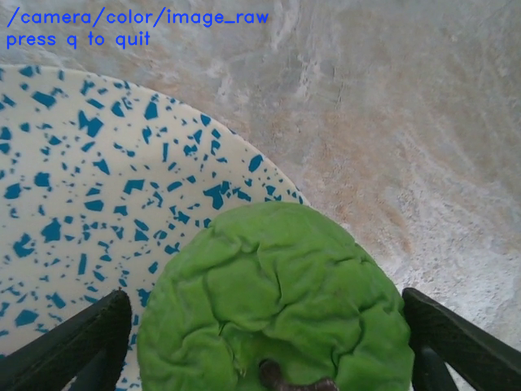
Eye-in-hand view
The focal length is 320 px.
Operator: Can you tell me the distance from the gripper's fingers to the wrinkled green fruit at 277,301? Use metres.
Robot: That's about 0.03 meters.
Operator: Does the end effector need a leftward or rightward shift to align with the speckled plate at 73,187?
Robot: Left.
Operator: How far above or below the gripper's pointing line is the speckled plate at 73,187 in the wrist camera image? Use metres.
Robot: Around 0.02 meters up, I think.
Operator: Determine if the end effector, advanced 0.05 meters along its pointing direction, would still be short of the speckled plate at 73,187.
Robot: No.
